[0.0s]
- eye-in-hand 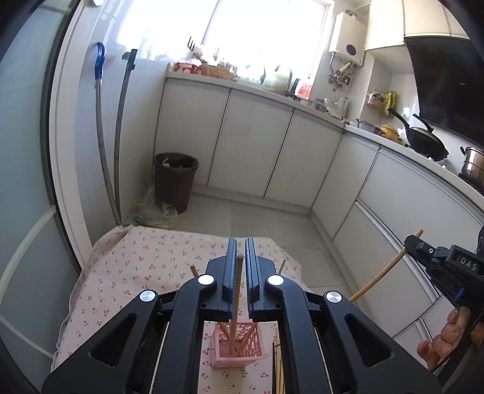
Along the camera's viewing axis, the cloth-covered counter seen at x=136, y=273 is 0.37 metres out.
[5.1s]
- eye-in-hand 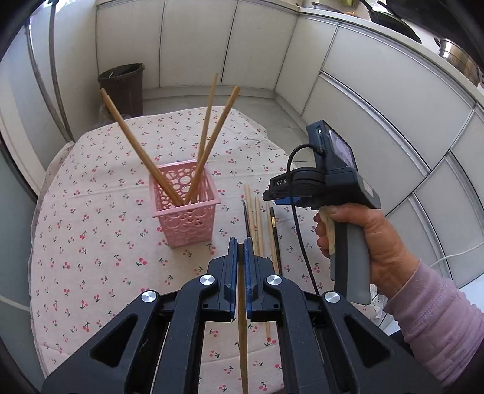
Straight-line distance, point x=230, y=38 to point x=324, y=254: 1.18 metres.
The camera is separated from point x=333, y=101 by 0.74 metres.
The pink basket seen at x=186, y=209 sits 0.19 metres from the camera.
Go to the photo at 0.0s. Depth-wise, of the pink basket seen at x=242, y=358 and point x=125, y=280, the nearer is the pink basket seen at x=242, y=358.
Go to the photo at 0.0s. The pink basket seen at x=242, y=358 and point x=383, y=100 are 1.83 metres apart.
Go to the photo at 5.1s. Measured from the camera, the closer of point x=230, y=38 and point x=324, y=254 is point x=324, y=254.
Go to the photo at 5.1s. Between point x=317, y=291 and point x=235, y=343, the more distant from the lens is point x=317, y=291.
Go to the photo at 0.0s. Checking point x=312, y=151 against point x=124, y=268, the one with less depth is point x=124, y=268.
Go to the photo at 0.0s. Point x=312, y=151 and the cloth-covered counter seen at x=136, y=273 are 1.18 metres apart.
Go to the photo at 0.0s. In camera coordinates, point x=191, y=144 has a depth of 1.09 metres.
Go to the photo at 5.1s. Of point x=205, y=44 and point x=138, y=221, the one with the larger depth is point x=205, y=44.
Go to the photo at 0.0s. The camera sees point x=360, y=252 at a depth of 0.80 metres.
